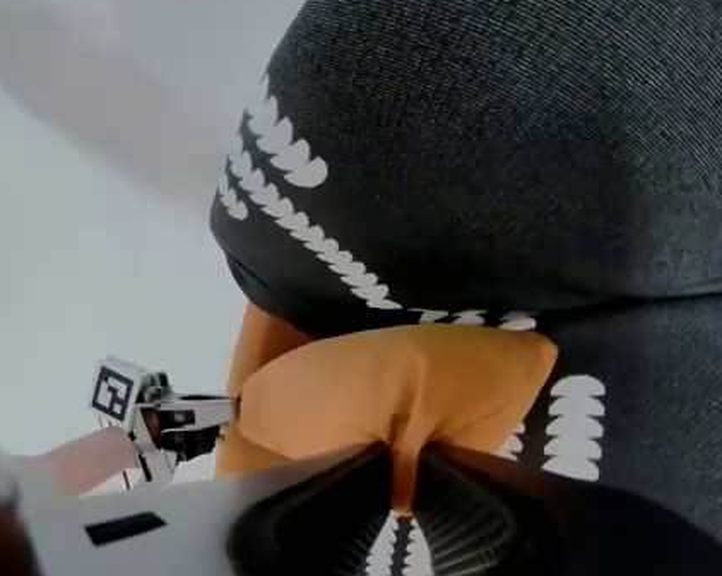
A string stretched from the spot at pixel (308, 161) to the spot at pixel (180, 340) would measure 80.0 cm.
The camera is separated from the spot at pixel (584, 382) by 15.2 cm.
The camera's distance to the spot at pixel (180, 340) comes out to 73.5 cm.
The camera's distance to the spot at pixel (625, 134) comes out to 6.9 cm.
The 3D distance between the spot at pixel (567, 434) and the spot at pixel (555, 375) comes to 5.2 cm.
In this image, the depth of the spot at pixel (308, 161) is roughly 17.8 cm.
